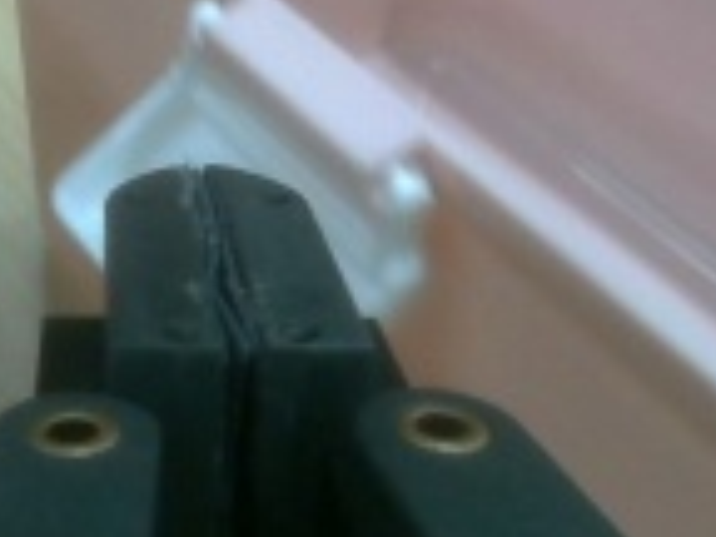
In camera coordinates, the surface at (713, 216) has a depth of 12 in.
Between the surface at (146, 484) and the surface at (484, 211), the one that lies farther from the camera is the surface at (484, 211).
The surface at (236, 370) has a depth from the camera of 3 in.
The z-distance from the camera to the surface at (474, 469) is 3 in.
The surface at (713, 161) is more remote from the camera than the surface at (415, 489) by 9 in.
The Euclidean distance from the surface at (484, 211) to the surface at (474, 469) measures 2 in.
